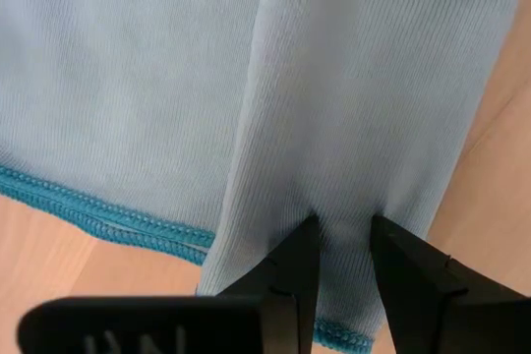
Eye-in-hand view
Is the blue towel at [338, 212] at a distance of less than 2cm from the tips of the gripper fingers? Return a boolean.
True
